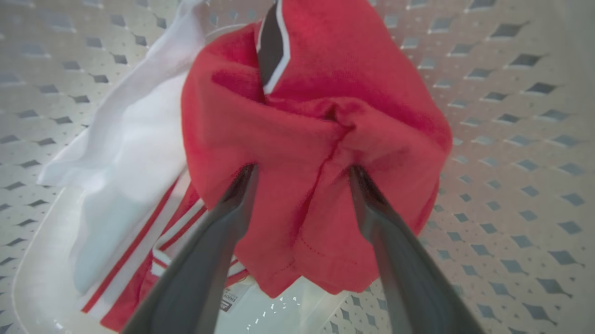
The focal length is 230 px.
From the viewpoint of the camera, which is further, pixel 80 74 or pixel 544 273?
pixel 544 273

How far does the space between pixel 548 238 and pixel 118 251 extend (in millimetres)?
213

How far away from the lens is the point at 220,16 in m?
0.10

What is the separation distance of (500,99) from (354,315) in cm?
17.4

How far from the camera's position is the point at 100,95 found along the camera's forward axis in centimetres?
9.0

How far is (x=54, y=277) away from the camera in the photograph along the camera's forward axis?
0.13 meters

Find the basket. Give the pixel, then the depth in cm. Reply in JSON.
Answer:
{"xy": [511, 138], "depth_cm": 9.8}

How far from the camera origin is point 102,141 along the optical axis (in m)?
0.10

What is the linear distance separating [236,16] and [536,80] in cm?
12.5

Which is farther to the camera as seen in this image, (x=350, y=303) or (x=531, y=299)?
(x=350, y=303)

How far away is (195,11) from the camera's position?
0.305 ft

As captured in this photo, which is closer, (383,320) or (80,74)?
(80,74)

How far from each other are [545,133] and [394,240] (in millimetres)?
77

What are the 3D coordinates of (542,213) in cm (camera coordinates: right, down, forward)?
(11.5, 2.5, 10.1)

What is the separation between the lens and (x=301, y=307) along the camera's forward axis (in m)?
0.18

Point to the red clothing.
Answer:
(315, 116)

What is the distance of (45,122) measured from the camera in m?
0.08

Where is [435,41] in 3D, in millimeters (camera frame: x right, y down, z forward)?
(55, -47, 88)

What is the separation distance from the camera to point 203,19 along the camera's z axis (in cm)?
9.9
